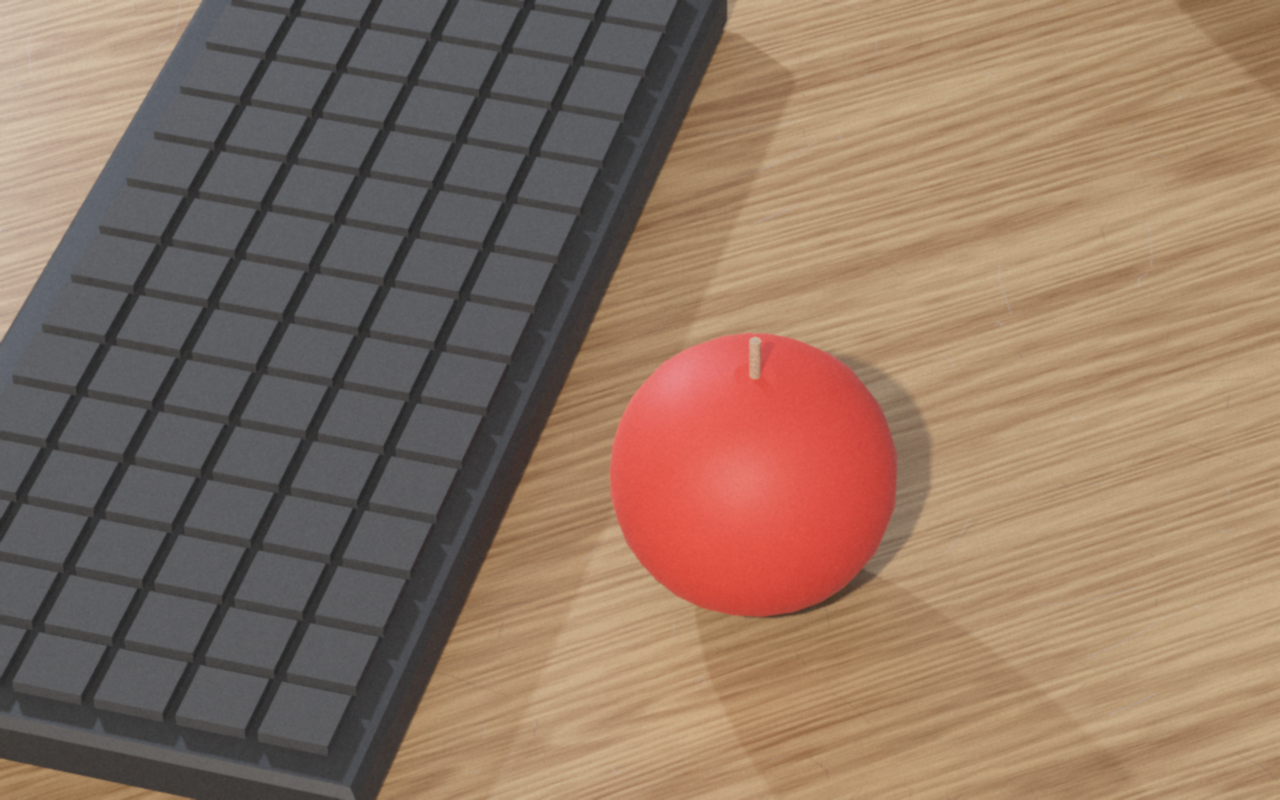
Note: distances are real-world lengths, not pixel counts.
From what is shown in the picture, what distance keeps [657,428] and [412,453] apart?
0.07 m

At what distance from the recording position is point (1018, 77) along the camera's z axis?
1240 millimetres

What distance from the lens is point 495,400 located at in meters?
1.13

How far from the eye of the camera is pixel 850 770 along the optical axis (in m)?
1.06

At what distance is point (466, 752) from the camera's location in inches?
41.80

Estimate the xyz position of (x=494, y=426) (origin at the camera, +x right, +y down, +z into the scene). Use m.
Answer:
(-0.034, 0.006, 1.121)

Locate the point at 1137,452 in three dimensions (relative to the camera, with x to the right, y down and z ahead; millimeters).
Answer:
(117, 12, 1133)

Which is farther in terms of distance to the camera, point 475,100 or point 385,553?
point 475,100

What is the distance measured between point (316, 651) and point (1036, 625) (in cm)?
16.4

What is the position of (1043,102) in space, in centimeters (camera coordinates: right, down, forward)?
(10.3, -7.6, 123.2)

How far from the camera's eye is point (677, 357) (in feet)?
3.54

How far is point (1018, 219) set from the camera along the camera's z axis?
1197 millimetres

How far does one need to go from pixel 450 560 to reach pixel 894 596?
0.10 metres

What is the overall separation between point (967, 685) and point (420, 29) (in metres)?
0.26

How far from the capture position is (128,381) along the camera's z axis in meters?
1.13

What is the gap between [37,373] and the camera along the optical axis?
113.1 centimetres

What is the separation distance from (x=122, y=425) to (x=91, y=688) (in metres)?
0.08

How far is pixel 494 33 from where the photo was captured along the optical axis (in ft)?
4.03

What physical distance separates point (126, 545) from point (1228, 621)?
0.25 meters

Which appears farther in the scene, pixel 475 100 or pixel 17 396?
pixel 475 100
